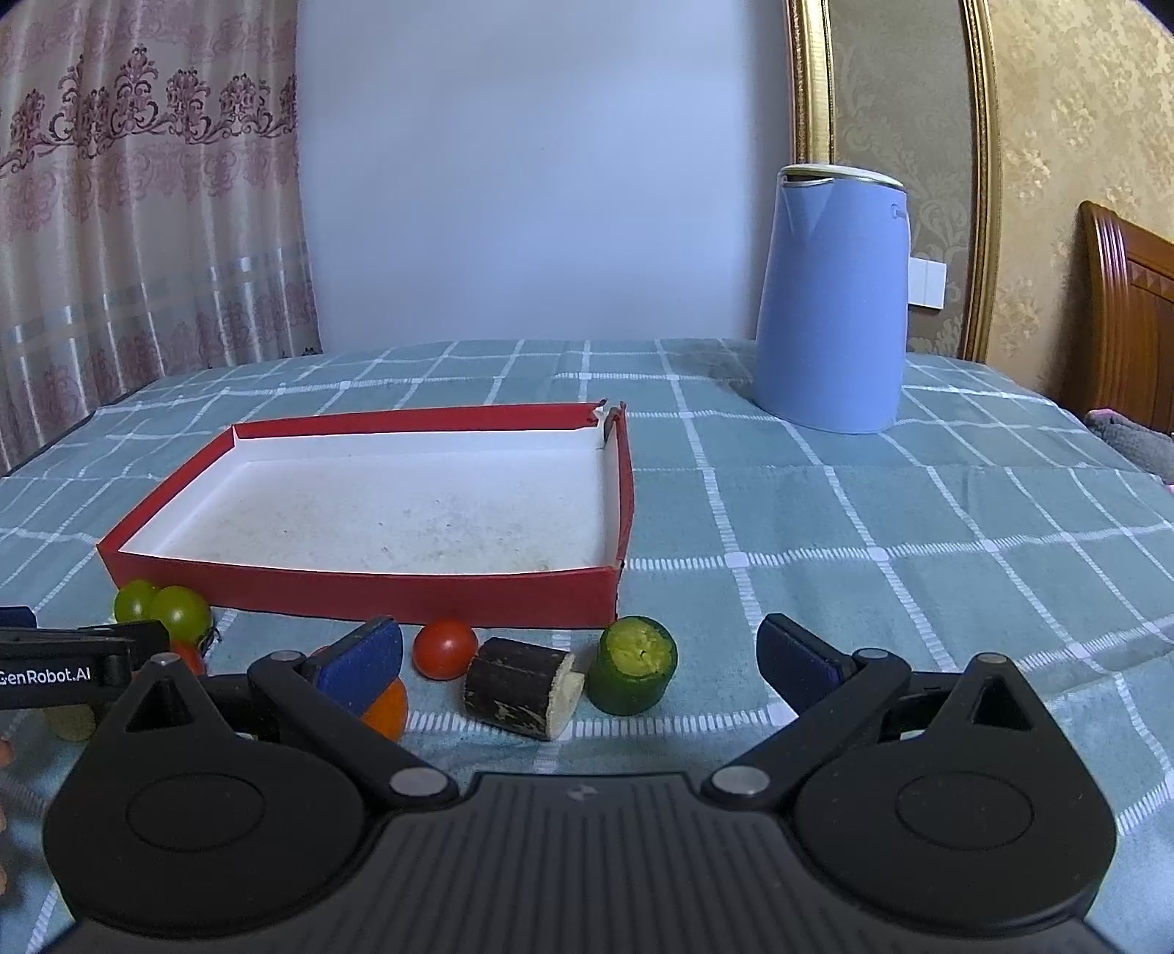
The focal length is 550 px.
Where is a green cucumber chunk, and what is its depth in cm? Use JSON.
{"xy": [635, 665], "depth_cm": 19.2}
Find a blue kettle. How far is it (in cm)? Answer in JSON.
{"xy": [833, 300], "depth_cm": 39.6}
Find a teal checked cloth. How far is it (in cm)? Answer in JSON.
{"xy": [880, 514], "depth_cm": 31.7}
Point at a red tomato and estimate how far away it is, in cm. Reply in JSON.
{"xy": [444, 648], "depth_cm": 21.0}
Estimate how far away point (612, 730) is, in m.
0.19
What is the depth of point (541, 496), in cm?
34.5
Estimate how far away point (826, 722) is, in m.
0.07
